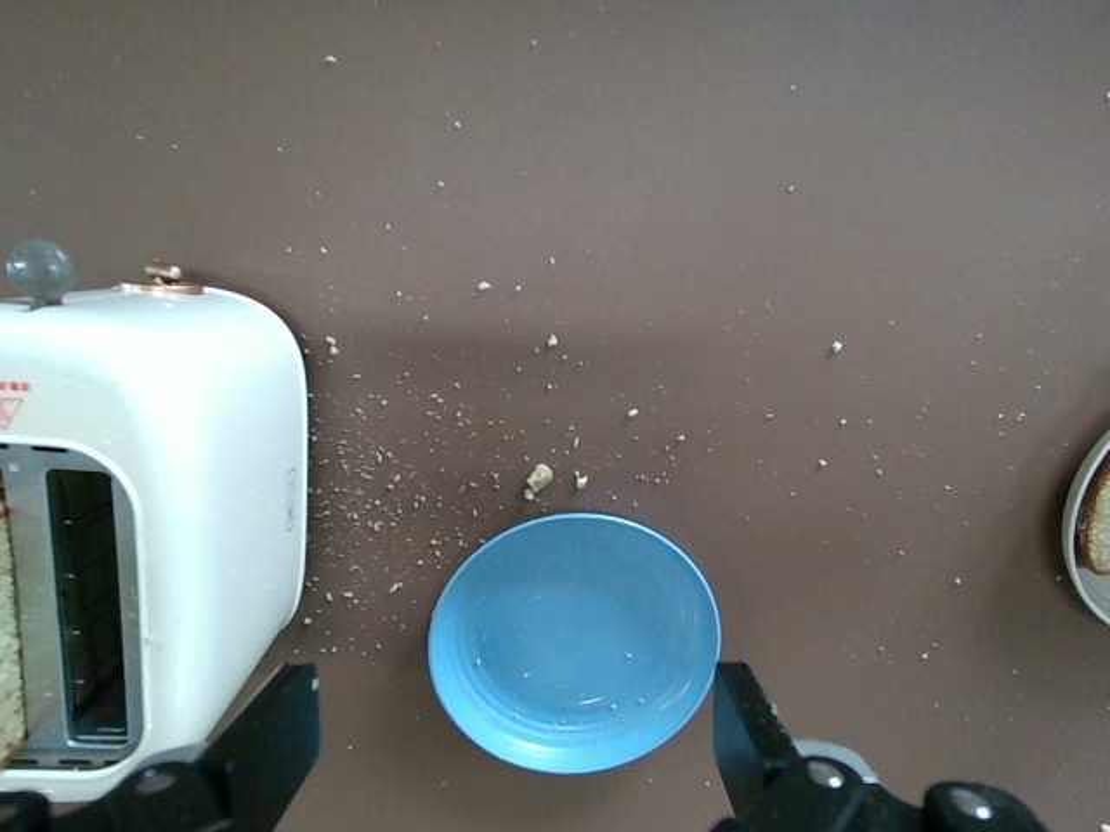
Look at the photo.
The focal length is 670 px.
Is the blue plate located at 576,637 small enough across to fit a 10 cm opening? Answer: no
